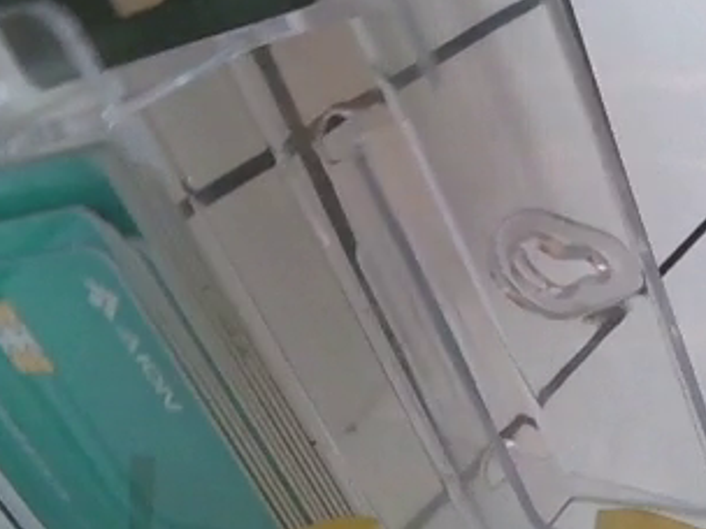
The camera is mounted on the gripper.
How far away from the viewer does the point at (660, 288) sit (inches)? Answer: 11.4 inches
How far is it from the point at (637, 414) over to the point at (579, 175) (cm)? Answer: 8.2 centimeters
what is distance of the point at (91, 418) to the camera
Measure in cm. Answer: 11.9 centimeters
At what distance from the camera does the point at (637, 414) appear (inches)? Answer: 11.3 inches
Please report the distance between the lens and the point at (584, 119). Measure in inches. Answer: 10.3 inches
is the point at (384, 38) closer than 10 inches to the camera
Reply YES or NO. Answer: YES
